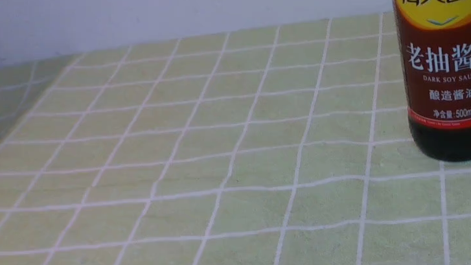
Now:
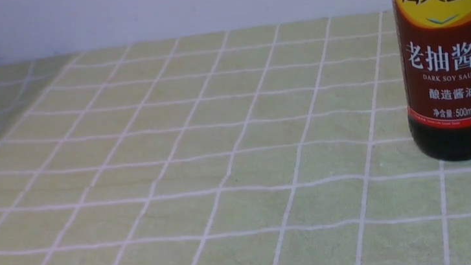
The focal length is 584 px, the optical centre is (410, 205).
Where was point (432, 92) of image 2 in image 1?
[432, 93]
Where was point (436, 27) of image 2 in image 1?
[437, 28]
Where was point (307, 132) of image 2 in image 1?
[308, 133]
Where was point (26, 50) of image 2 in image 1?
[27, 51]
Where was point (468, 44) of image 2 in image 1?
[468, 45]
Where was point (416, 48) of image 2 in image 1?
[417, 49]
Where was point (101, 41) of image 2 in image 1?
[102, 42]
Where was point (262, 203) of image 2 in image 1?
[263, 203]
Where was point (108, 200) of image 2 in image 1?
[109, 200]
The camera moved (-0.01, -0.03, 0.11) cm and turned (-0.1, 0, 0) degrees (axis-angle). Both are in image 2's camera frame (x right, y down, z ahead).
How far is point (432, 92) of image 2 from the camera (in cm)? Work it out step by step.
In image 1: (432, 93)
Lens distortion: small
With the camera's turn undone = (432, 93) rotated by (0.1, 0, 0) degrees = (432, 92)
Disparity in x = 432 − 432 = 0 px, too small to triangulate
Depth ≈ 33.0 cm
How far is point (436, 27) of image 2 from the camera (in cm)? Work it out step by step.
In image 1: (437, 28)
Lens distortion: small
With the camera's turn undone = (437, 28) rotated by (0.1, 0, 0) degrees = (437, 27)
Disparity in x = 437 − 436 = 1 px, too small to triangulate
Depth ≈ 29.8 cm
